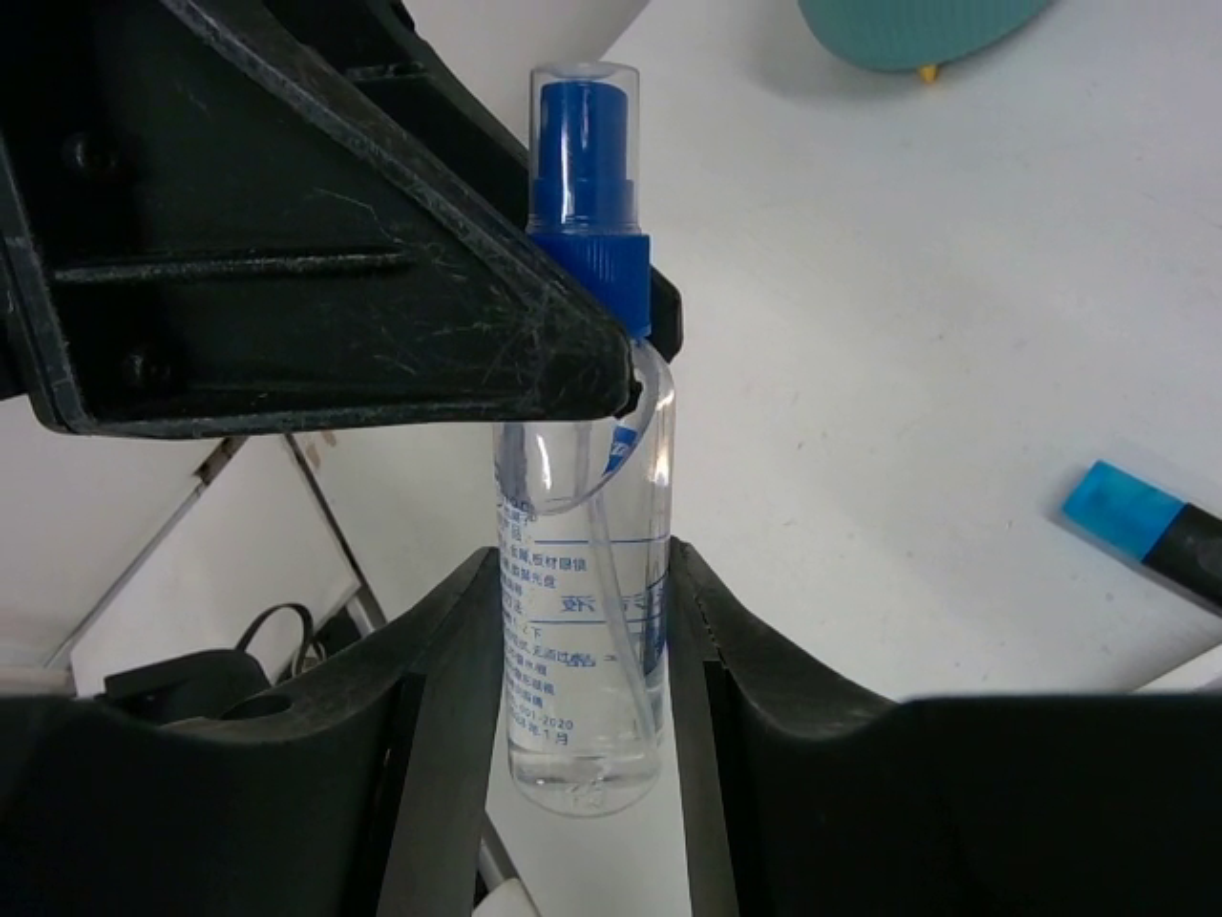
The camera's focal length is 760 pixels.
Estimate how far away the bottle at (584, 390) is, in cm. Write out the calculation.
Real size ≈ 12.3 cm
Edge pixels: (584, 65), (584, 814)
Size in pixels = 814 − 65 = 749 px
Depth = focal length × real size / size in pixels = 760 × 12.3 / 749 = 12.5 cm
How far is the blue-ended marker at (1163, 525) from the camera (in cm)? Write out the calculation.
Real size ≈ 2.7 cm
Edge pixels: (1140, 563), (1181, 498)
Size in pixels = √((1181 − 1140)² + (563 − 498)²) = 77 px
Depth = focal length × real size / size in pixels = 760 × 2.7 / 77 = 26.6 cm
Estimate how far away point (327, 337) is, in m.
0.110
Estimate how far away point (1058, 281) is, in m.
0.327
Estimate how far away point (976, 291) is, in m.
0.344
